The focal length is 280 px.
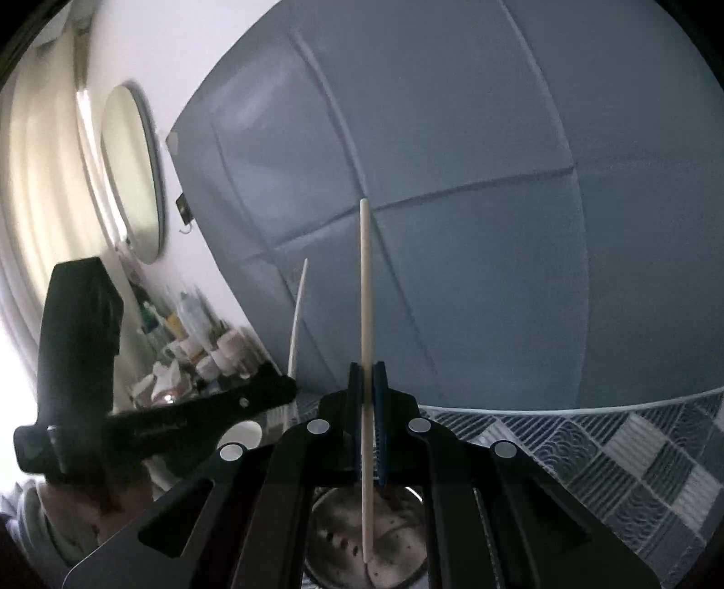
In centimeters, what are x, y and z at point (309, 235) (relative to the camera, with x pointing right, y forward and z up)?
(-6.7, 35.0, 7.6)

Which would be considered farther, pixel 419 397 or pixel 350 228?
pixel 419 397

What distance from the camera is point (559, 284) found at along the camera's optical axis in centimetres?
22.1

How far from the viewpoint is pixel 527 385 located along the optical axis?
0.301 m

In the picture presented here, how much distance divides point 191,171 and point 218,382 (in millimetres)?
478

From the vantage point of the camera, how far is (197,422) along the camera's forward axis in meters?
0.102

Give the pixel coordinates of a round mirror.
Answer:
[132,172]

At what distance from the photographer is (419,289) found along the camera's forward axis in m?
0.309

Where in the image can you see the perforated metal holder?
(398,541)

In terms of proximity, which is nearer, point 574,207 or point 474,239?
point 574,207

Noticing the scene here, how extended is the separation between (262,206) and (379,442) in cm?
36.7

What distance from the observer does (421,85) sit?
194 mm

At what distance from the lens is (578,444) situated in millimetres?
238

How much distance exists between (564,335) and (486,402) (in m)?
0.161

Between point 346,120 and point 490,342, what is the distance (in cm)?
28.9

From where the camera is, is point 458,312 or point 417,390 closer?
point 458,312

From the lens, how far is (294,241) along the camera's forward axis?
0.370 m

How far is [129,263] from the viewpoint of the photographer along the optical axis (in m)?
0.845

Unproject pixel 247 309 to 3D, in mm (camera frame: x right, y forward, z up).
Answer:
(-233, 540, -29)
